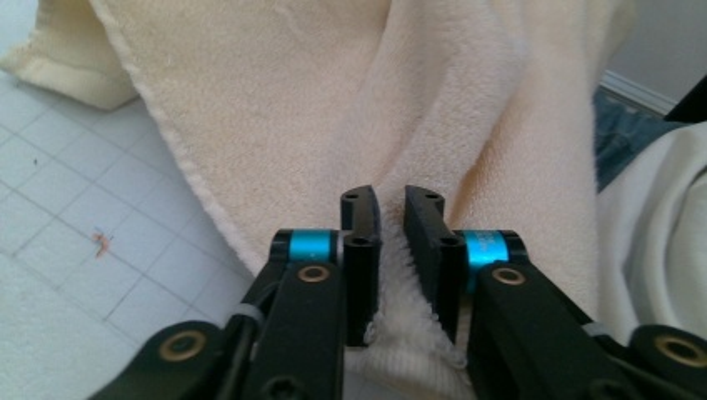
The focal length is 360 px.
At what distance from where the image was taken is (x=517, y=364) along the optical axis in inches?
2.09

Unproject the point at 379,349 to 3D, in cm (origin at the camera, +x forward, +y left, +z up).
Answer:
(9.3, -0.7, -3.8)

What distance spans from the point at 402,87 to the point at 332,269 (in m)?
0.12

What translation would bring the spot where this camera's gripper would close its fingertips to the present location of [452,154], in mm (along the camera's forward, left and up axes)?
(13, -25, 24)

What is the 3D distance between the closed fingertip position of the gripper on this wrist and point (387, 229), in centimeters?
0.6

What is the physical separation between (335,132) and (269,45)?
0.06 m

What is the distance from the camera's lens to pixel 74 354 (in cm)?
13.0

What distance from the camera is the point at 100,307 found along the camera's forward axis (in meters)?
0.14

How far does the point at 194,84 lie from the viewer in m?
0.17

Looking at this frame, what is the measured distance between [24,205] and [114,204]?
0.04 meters

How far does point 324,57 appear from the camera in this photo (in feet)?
0.63

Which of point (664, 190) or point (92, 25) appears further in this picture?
point (664, 190)

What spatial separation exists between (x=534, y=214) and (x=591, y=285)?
26 millimetres

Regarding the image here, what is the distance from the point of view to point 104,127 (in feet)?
0.56

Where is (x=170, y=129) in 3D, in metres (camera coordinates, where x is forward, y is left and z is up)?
(0.152, 0.077, 0.030)

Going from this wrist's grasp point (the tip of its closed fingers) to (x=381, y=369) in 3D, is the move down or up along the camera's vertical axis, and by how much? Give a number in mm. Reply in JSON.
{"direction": "down", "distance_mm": 36}

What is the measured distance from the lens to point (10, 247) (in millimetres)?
144

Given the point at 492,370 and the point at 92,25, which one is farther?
the point at 92,25

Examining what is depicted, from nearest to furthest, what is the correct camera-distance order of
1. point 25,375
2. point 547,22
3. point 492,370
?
1. point 492,370
2. point 25,375
3. point 547,22

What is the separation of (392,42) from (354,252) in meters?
0.13

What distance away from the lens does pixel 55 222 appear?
0.492ft

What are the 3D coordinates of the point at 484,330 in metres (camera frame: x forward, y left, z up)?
(0.068, -0.025, -0.025)

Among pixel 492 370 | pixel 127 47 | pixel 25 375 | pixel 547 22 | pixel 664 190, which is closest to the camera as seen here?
pixel 492 370

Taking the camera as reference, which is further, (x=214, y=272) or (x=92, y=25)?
(x=92, y=25)

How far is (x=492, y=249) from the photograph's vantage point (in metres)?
0.08

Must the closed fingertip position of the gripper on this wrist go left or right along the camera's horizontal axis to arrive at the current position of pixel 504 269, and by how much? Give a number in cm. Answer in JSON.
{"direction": "right", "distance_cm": 2.1}

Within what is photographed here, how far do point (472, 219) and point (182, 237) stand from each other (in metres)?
0.12
